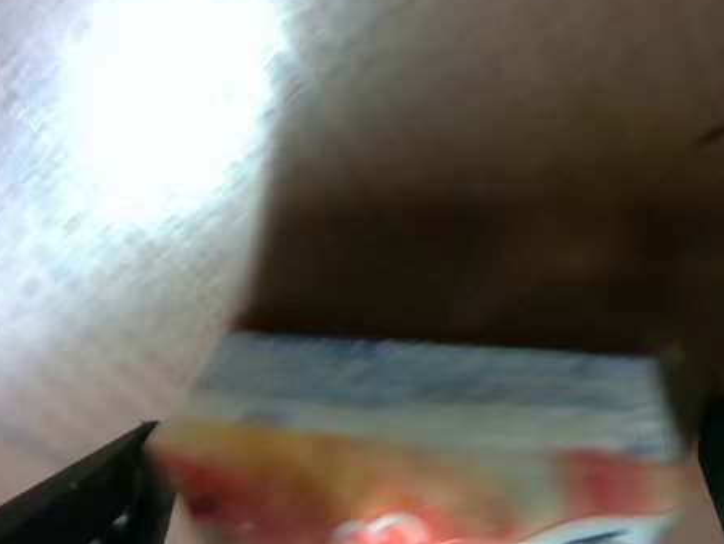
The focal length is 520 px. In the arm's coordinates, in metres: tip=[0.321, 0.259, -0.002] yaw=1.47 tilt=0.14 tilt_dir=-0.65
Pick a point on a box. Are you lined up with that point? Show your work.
Box: at (428, 436)
Going straight down, the gripper lands at: (422, 456)
Gap right in the image ~ 0.002 m
Gap up in the image ~ 0.016 m
Image right, in the arm's axes = (cos(yaw), sin(yaw)) = (cos(1.47), sin(1.47)) = (0.101, 0.995)
Image up, in the arm's axes = (-sin(yaw), cos(yaw)) = (-0.995, 0.101)
Move = gap right * image right + gap up * image up = 0.002 * (0.101, 0.995) + 0.016 * (-0.995, 0.101) = (-0.016, 0.004) m
Goal = tip + move = (0.321, 0.259) + (-0.016, 0.004) = (0.305, 0.263) m
Length of the move = sqrt((-0.016)**2 + 0.004**2) = 0.016 m
Lined up (within 0.02 m)? 0.016 < 0.02, so yes
